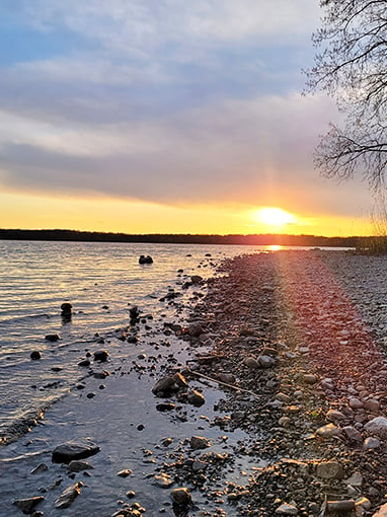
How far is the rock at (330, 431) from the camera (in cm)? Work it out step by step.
Endpoints: (316, 432), (341, 430)
Real span ≈ 25.6 cm
Apparent span = √((341 − 316)² + (432 − 430)²) = 25 px
Focal length ≈ 400 px
Distance = focal length × real span ÷ apparent span = 400 × 25.6 ÷ 25 = 409.6 cm
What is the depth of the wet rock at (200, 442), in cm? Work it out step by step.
Endpoints: (189, 442), (209, 442)
Real span ≈ 21.0 cm
Apparent span = 209 − 189 = 20 px
Distance = focal length × real span ÷ apparent span = 400 × 21.0 ÷ 20 = 420.0 cm
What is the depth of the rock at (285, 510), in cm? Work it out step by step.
Endpoints: (275, 509), (299, 513)
Real span ≈ 17.9 cm
Apparent span = √((299 − 275)² + (513 − 509)²) = 24 px
Distance = focal length × real span ÷ apparent span = 400 × 17.9 ÷ 24 = 298.3 cm
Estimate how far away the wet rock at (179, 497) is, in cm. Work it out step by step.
Endpoints: (170, 496), (191, 496)
Real span ≈ 17.0 cm
Apparent span = 191 − 170 = 21 px
Distance = focal length × real span ÷ apparent span = 400 × 17.0 ÷ 21 = 323.8 cm
